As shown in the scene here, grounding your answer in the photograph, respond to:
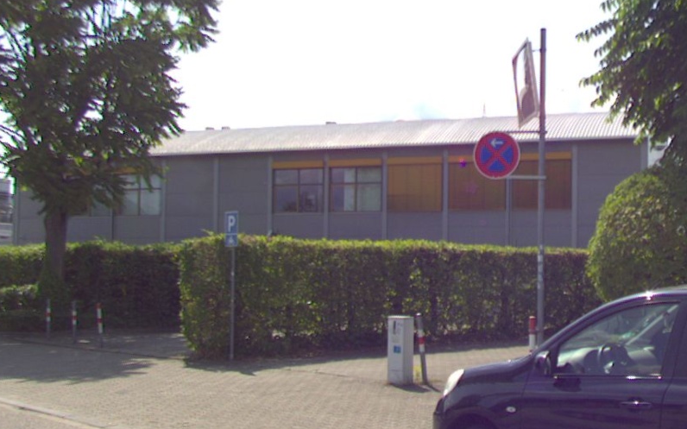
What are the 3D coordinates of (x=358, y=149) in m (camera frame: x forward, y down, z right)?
(38.50, -2.77, 0.78)

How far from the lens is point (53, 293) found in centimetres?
2450

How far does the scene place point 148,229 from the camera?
42.0m

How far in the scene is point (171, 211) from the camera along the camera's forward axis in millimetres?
41653

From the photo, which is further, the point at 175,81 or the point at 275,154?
the point at 275,154

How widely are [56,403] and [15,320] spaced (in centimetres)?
1246

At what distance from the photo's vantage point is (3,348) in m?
22.6

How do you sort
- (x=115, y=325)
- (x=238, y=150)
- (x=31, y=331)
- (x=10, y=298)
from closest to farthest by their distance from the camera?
(x=31, y=331) < (x=115, y=325) < (x=10, y=298) < (x=238, y=150)

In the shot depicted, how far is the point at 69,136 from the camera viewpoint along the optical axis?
23789 millimetres

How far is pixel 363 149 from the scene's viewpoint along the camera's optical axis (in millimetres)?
38211

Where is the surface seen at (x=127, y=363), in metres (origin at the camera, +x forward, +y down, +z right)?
(18.36, 2.97, -4.29)

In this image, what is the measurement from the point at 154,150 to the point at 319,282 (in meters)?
10.3

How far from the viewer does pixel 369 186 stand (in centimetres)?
3801

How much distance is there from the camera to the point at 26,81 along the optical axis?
23.7 metres

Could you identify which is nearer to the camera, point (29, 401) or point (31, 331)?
point (29, 401)

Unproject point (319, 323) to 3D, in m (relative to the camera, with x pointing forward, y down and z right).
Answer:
(17.11, 2.08, -0.43)

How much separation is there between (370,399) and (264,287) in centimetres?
504

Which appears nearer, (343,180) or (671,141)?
(671,141)

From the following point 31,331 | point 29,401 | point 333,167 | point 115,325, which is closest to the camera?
point 29,401

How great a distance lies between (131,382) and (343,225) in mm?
23428

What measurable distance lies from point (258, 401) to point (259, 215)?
27.9 m

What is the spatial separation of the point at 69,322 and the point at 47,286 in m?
4.36

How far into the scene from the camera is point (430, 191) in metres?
36.3
